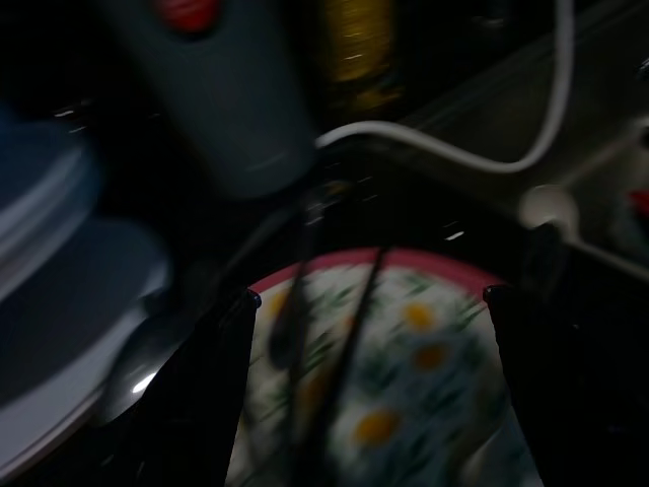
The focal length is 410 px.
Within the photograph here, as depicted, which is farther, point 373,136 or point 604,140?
point 604,140

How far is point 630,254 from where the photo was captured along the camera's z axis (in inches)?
17.61

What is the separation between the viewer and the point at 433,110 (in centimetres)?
42.5

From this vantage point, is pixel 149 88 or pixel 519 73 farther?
pixel 519 73

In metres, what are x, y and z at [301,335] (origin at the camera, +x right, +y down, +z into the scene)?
(-0.015, 0.048, 0.210)

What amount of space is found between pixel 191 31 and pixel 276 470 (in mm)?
243

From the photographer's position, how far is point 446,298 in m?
0.210

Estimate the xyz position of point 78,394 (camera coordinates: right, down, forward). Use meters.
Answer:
(-0.138, 0.083, 0.222)

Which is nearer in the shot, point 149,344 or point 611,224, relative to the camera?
point 149,344

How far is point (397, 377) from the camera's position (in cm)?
19.0

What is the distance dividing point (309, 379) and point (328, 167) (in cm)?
19.8

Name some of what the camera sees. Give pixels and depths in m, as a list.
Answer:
- plate (426,350): 0.196 m

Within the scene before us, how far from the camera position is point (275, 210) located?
31.3 centimetres

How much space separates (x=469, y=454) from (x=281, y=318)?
0.108 metres

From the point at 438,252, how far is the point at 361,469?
0.434 feet

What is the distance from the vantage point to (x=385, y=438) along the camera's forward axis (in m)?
0.174

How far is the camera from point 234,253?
282 millimetres

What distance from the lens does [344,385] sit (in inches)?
7.51
